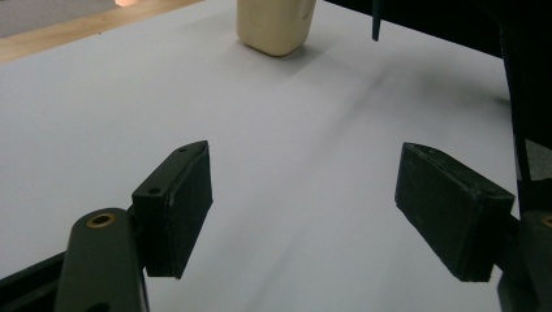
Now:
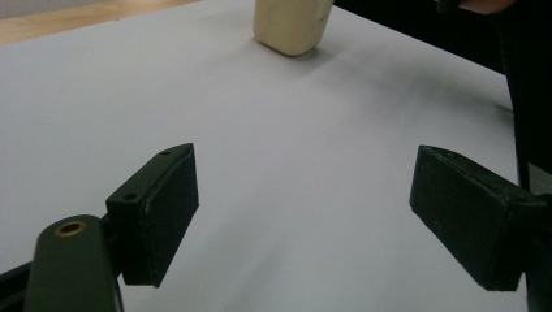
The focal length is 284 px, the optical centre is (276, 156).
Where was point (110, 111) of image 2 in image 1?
[91, 128]
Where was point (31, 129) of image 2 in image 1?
[11, 153]
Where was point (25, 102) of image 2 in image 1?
[5, 125]
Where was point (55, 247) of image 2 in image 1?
on the gripper
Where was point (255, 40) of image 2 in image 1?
[241, 43]
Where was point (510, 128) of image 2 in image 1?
[508, 116]
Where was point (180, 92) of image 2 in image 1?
[163, 104]
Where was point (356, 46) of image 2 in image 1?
[345, 41]
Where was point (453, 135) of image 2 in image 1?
[448, 128]
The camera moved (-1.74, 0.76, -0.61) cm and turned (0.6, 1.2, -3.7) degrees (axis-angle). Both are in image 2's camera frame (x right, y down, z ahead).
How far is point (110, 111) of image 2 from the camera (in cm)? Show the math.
In image 1: (91, 128)
Lens distortion: small
With the camera's turn undone = (91, 128) rotated by (-0.6, -1.2, 3.7) degrees = (85, 118)
Disparity in x = 85 - 110 = -25 px
Pixels from centre = 85 - 276 = -191 px
Depth = (focal length * move right - pixels from centre * move ahead) / disparity = (284 * (-1.74) - (-191) * (-0.61)) / (-25) = (-494.16 - 116.51) / (-25) = -610.67 / (-25) = 24.4 cm
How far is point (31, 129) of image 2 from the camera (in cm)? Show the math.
In image 1: (11, 153)
Lens distortion: small
With the camera's turn undone = (11, 153) rotated by (-0.6, -1.2, 3.7) degrees = (0, 138)
Disparity in x = 0 - 31 = -31 px
Pixels from centre = 0 - 276 = -276 px
Depth = (focal length * move right - pixels from centre * move ahead) / disparity = (284 * (-1.74) - (-276) * (-0.61)) / (-31) = (-494.16 - 168.36) / (-31) = -662.52 / (-31) = 21.4 cm
